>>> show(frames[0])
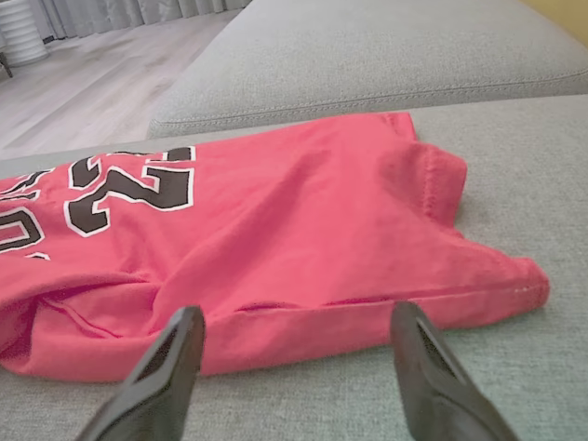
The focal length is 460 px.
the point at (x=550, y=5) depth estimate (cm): 73.2
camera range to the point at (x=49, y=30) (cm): 373.7
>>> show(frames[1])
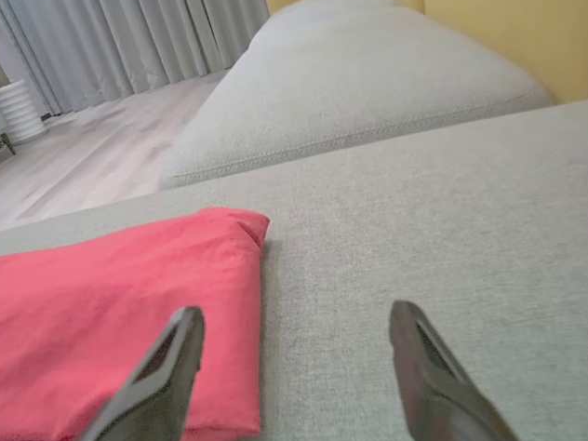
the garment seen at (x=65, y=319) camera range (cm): 21.0
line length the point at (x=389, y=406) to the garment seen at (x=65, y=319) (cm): 15.2
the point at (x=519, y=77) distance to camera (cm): 62.3
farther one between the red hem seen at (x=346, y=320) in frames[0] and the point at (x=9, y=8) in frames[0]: point at (x=9, y=8) in frames[0]
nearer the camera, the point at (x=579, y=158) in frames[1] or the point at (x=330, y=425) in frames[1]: point at (x=330, y=425) in frames[1]
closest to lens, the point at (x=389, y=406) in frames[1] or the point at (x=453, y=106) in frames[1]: point at (x=389, y=406) in frames[1]
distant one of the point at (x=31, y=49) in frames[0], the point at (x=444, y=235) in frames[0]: point at (x=31, y=49) in frames[0]
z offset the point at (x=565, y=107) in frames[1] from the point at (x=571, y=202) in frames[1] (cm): 14.7
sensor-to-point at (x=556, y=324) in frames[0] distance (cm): 15.0
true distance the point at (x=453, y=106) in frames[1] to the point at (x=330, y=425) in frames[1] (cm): 50.5
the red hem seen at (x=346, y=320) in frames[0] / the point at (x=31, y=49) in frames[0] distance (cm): 355.3
